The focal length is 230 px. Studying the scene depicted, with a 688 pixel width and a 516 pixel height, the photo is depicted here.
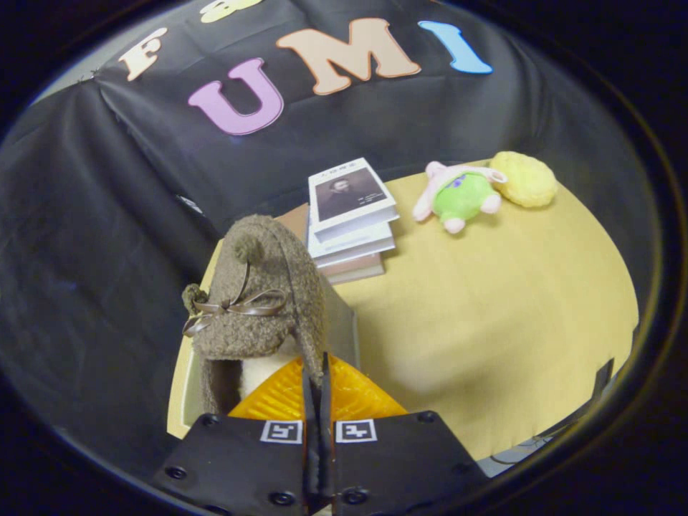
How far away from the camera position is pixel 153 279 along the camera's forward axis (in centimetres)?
60.3

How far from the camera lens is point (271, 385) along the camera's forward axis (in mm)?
99

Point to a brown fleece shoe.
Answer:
(260,301)

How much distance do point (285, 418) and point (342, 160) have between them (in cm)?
85.6

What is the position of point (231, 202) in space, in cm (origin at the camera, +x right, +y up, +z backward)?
(-47.8, 28.1, -90.3)

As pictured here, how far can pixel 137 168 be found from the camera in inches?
23.12

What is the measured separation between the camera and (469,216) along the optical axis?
420 mm

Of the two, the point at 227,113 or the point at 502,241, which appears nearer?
the point at 502,241

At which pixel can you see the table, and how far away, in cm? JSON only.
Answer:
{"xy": [500, 322], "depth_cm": 31.2}

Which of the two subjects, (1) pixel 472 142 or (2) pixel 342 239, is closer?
(2) pixel 342 239

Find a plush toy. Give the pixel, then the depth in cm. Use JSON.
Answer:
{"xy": [461, 195], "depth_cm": 40.7}

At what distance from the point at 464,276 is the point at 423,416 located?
38.3 cm

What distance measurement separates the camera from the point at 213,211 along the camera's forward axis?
0.907m

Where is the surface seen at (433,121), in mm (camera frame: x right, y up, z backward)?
(314, 522, -618)

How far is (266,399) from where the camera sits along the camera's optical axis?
86 millimetres

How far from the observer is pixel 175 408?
1.210ft

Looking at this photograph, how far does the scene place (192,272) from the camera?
2.593ft

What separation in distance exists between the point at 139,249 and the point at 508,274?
1.021 metres

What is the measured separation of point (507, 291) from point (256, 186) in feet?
2.989

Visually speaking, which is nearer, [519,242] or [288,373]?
[288,373]
